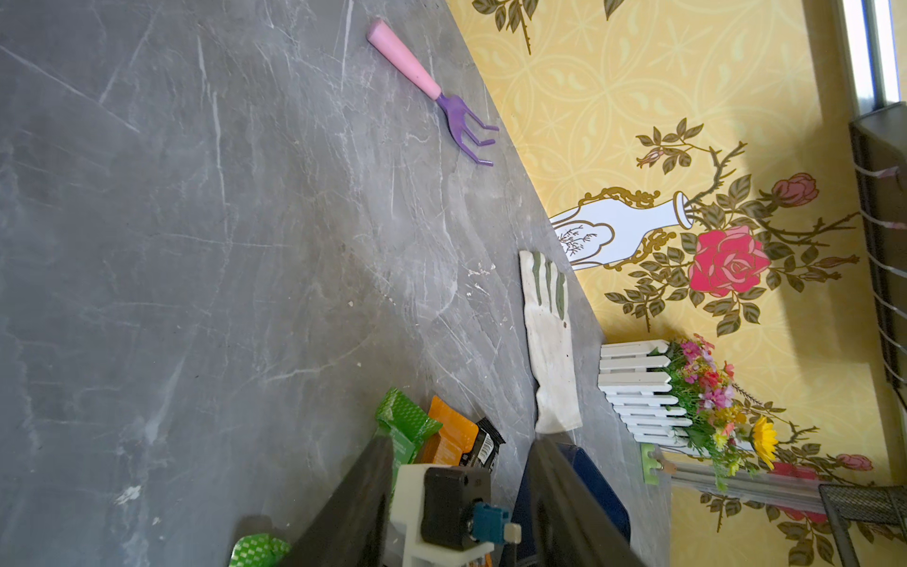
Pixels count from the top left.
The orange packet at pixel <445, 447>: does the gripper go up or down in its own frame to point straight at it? For pointing at the orange packet at pixel <445, 447>, the required vertical shift in the tool frame is down.
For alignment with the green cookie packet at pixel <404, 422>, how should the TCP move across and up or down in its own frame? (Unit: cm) You'd move 4.4 centimetres to the left and 14.3 centimetres down.
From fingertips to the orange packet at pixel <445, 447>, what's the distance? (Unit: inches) It's 9.0 inches.
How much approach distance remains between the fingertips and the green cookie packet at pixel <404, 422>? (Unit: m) Roughly 0.129 metres ahead of the tips.
